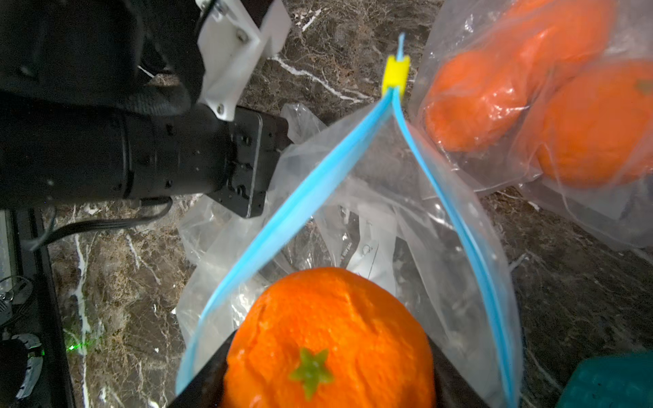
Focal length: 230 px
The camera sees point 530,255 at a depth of 18.0 centimetres.
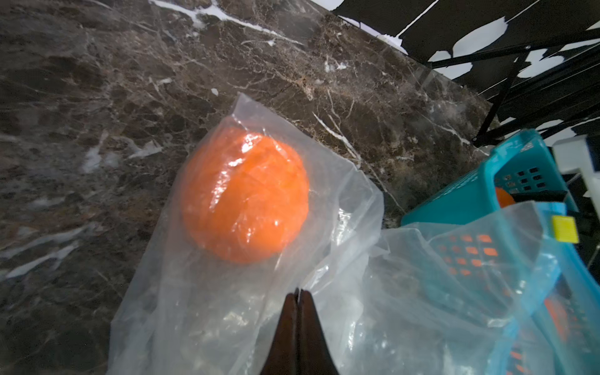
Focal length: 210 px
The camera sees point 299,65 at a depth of 24.5 centimetres.
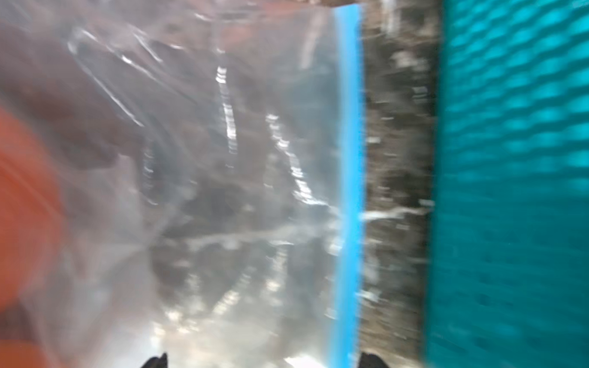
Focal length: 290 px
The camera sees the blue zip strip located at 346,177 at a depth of 18.8 centimetres.
